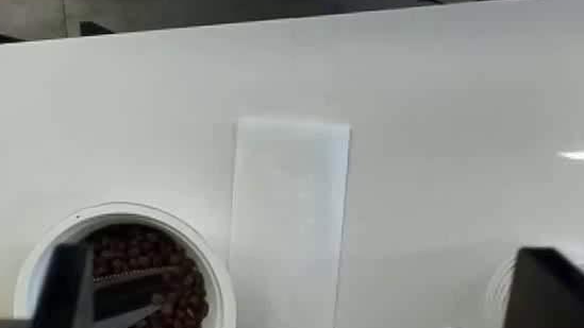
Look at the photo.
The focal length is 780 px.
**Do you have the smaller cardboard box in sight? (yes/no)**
No.

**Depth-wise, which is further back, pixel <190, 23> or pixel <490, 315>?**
Pixel <190, 23>.

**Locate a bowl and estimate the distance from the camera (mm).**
<221, 310>, 520mm

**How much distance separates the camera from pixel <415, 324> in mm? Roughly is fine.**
Roughly 594mm.

